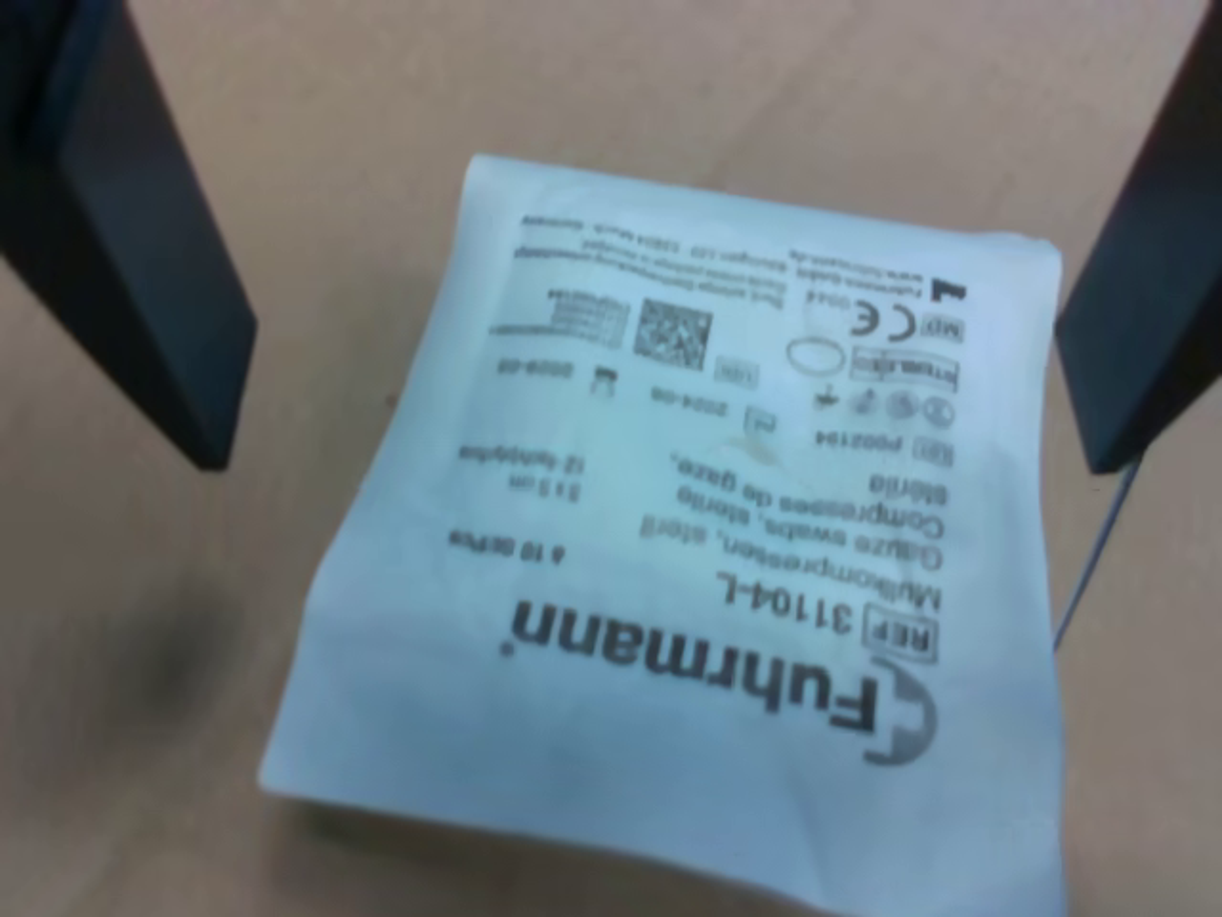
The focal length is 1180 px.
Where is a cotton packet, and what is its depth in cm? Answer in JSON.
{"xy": [697, 556], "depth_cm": 11.6}
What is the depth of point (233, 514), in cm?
14.5
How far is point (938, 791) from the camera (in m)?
0.107
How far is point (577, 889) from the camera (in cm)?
12.4
